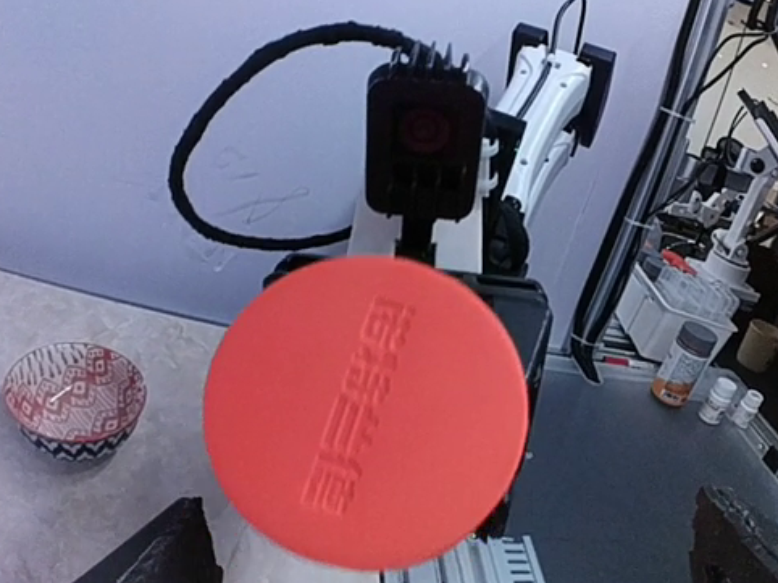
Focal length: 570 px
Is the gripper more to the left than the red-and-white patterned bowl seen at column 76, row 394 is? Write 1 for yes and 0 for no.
0
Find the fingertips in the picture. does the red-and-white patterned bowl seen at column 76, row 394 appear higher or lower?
higher
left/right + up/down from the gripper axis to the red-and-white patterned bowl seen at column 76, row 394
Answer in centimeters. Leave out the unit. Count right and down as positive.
(-31.1, 19.8)
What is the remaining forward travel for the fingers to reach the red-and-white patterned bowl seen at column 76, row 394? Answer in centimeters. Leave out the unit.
24.5
